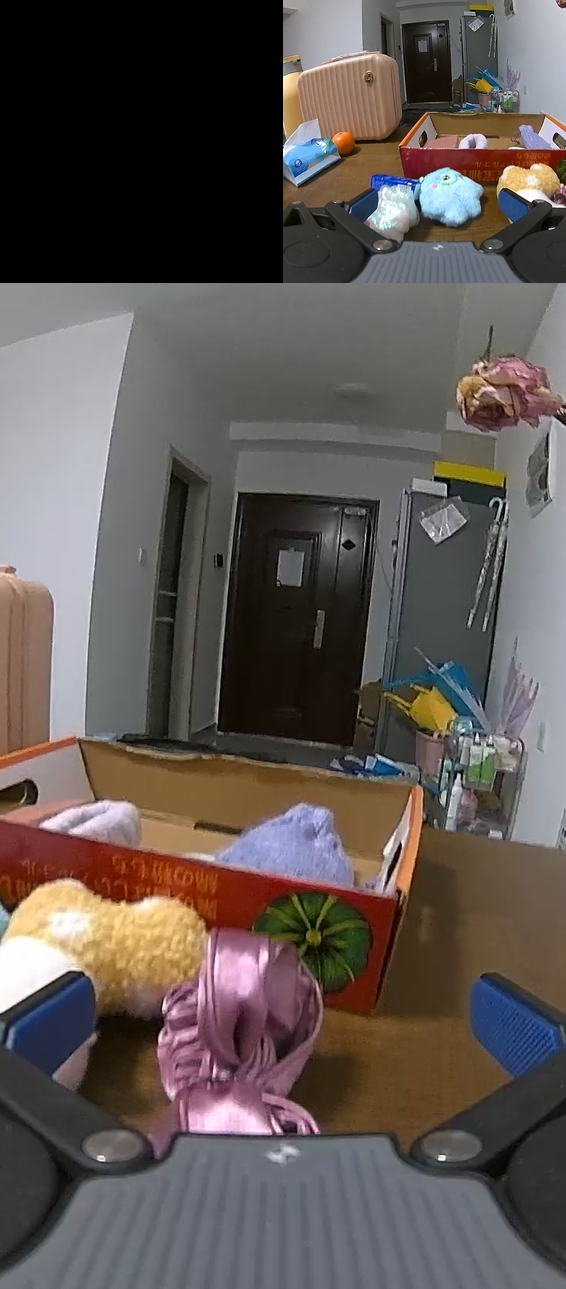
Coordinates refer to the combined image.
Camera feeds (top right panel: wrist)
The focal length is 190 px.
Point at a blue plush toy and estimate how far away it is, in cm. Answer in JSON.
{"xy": [450, 203], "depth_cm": 22.4}
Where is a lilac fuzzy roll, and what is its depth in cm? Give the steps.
Position in the image: (472, 140)
Endpoints: (460, 141), (487, 141)
Span in pixels = 487 − 460 = 27 px
Actual span ≈ 5.1 cm
Depth = focal length × actual span ÷ span in pixels = 190 × 5.1 ÷ 27 = 35.9 cm
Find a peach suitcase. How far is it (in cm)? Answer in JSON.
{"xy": [349, 96], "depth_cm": 44.8}
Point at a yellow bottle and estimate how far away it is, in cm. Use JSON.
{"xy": [289, 96], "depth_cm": 46.5}
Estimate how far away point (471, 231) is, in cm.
21.8
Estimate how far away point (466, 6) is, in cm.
372.3
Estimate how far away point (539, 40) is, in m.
1.248
